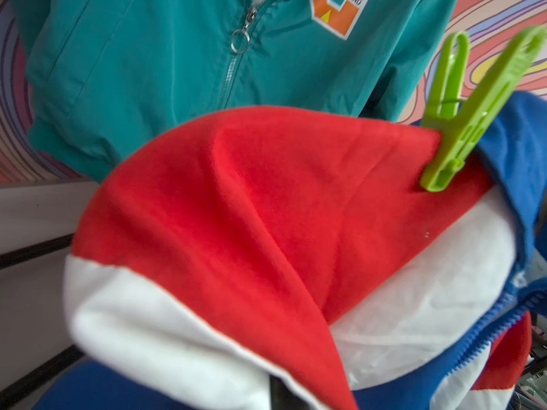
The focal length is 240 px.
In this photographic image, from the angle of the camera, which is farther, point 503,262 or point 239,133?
point 503,262

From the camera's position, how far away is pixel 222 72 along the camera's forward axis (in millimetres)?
268

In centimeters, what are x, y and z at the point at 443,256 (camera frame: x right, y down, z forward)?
(6.4, 1.8, 9.5)

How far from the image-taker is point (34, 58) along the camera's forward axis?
176mm

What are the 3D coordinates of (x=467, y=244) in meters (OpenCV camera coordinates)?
(0.073, 0.014, 0.094)

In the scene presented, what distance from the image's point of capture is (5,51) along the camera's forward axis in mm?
341

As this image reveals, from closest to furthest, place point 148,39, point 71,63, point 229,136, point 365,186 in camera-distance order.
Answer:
point 229,136
point 365,186
point 71,63
point 148,39

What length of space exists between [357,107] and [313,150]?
0.711ft

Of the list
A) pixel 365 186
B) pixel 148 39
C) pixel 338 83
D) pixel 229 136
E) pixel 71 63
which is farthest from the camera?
pixel 338 83

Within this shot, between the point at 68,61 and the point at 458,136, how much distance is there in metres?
0.258

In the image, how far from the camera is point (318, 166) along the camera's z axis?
3.13 inches

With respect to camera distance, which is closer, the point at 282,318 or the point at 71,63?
the point at 282,318

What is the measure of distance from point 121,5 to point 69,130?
111mm

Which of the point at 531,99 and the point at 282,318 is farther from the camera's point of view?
the point at 531,99

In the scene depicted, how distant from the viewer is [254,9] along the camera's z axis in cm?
24.9

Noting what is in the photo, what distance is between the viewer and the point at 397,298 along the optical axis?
0.093 m

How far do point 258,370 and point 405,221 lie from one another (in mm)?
73

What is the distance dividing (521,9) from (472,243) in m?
0.794

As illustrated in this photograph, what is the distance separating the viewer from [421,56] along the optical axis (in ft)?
0.837

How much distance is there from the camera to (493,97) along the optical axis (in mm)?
90

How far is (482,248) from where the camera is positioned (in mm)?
93

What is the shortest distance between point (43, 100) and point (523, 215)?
32.1 centimetres

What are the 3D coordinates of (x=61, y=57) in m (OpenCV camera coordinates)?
(-0.164, -0.106, 0.175)
